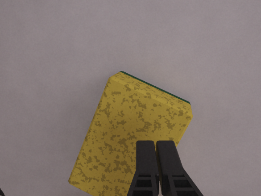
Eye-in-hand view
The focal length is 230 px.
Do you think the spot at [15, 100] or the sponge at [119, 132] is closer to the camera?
sponge at [119, 132]
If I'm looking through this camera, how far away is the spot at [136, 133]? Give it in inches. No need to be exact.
7
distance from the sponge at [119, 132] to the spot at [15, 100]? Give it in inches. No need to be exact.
5
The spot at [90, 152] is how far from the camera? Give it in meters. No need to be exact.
0.20
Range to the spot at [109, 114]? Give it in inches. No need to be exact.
7
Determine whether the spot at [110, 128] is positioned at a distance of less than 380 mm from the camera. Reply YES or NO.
YES
